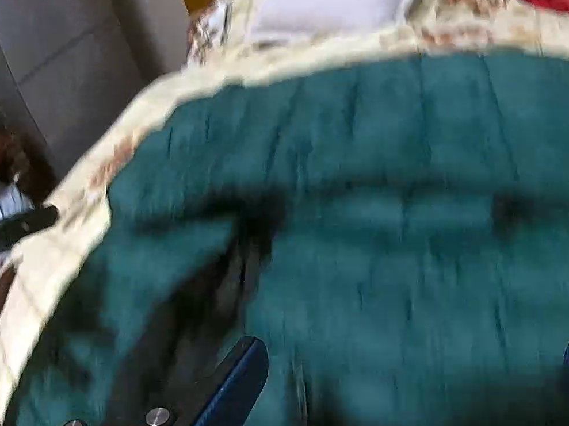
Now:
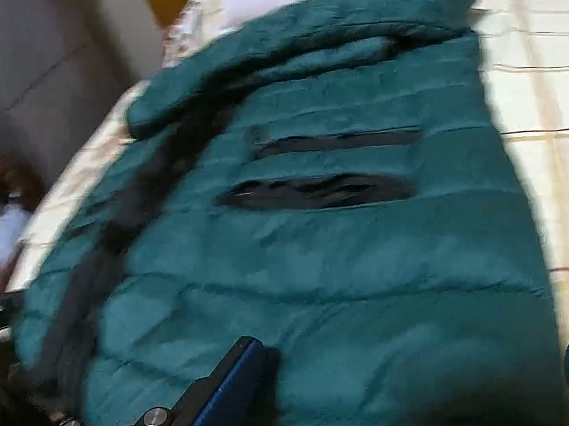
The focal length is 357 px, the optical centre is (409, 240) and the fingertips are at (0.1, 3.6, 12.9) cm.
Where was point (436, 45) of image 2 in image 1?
[564, 228]
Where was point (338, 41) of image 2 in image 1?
[419, 184]
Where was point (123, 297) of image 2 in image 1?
out of view
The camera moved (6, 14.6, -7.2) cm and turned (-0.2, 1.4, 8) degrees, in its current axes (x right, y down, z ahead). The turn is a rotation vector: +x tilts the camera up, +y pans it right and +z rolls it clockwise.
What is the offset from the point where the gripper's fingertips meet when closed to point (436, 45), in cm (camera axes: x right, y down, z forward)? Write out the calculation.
Same point in image 1: (564, 228)
Lens distortion: too large to triangulate
Depth by eye: about 27.1 cm
Right of the camera: about 2.3 cm
Down from the camera: about -16.6 cm
Offset = (right, down, depth) - fingertips = (2.3, -16.6, 27.1) - (0.1, 3.6, 12.9) = (2.2, -20.2, 14.2) cm
Between the fingers? no
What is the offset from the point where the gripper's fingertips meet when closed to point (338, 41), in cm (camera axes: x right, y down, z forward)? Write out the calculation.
Same point in image 1: (419, 184)
Lens distortion: too large to triangulate
Depth by eye: about 27.4 cm
Right of the camera: about -6.2 cm
Down from the camera: about -17.5 cm
Offset = (right, down, depth) - fingertips = (-6.2, -17.5, 27.4) - (0.1, 3.6, 12.9) = (-6.3, -21.1, 14.5) cm
Between the fingers? no
